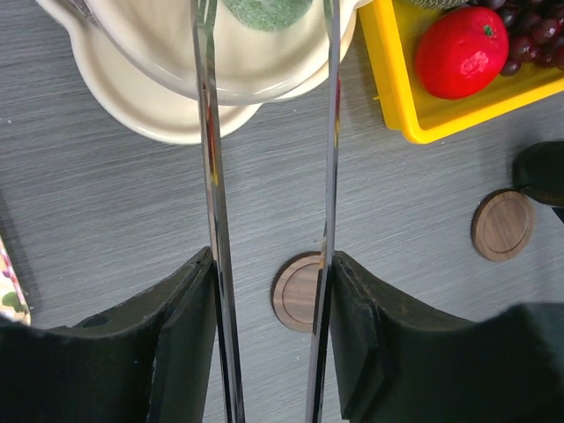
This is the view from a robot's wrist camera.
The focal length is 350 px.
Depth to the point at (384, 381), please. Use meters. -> Roughly 0.068 m.
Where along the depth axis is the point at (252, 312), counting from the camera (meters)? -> Estimated at 0.362 m.
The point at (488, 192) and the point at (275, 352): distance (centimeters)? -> Approximately 31.3 cm.
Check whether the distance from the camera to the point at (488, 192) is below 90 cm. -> Yes.
